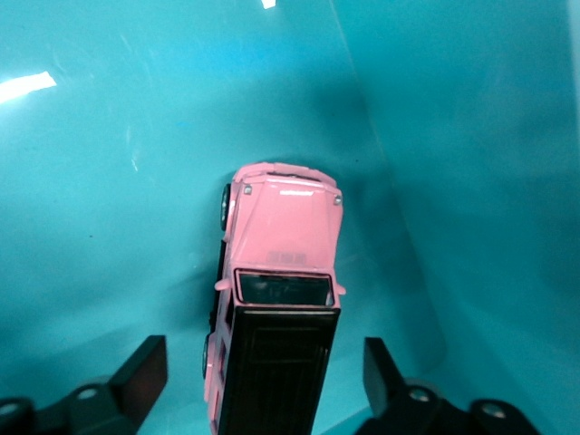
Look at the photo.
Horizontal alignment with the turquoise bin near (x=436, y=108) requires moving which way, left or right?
right
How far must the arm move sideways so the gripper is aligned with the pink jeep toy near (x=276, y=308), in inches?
right by 0.2
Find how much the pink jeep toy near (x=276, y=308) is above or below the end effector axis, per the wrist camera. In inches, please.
up by 1.1
